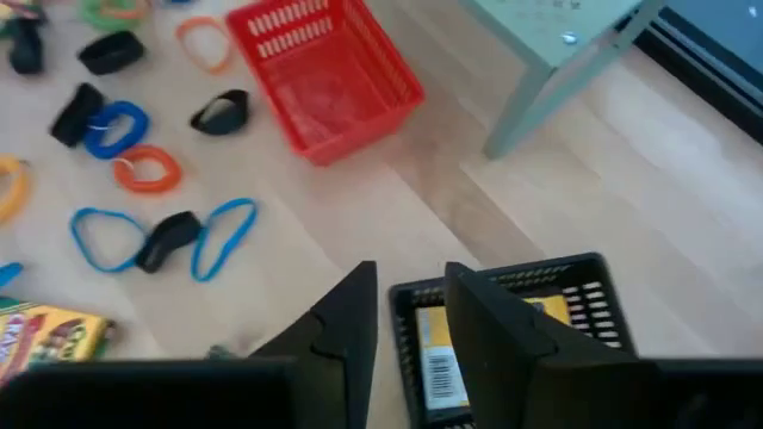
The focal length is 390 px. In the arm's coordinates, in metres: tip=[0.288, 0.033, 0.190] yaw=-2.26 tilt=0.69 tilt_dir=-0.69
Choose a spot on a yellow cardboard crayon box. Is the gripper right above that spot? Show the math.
Yellow cardboard crayon box: pixel (51, 334)
Where the gripper would land: (395, 316)
Offset right in the image ~ -0.252 m
Offset up in the image ~ -0.013 m
Image right, in the arm's axes = (cos(yaw), sin(yaw)) = (cos(-2.26), sin(-2.26)) = (-0.636, -0.772)
Image up, in the arm's axes = (-sin(yaw), cos(yaw)) = (0.772, -0.636)
Move = offset right * image right + offset up * image up = -0.252 * (-0.636, -0.772) + (-0.013) * (0.772, -0.636) = (0.150, 0.203) m
Goal = tip + move = (0.288, 0.033) + (0.150, 0.203) = (0.438, 0.236) m
Length of the move = sqrt(0.150**2 + 0.203**2) = 0.252 m
Lined up (within 0.02 m)? 0.252 >= 0.02, so no
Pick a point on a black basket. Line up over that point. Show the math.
Black basket: pixel (557, 274)
Where the gripper would land: (395, 316)
Offset right in the image ~ 0.120 m
Offset up in the image ~ 0.032 m
Image right, in the arm's axes = (cos(yaw), sin(yaw)) = (cos(-2.26), sin(-2.26)) = (-0.636, -0.772)
Image up, in the arm's axes = (-sin(yaw), cos(yaw)) = (0.772, -0.636)
Move = offset right * image right + offset up * image up = 0.120 * (-0.636, -0.772) + 0.032 * (0.772, -0.636) = (-0.052, -0.113) m
Goal = tip + move = (0.288, 0.033) + (-0.052, -0.113) = (0.236, -0.080) m
Length of the move = sqrt((-0.052)**2 + (-0.113)**2) = 0.124 m
Lined up already (within 0.02 m)? 0.124 >= 0.02, so no
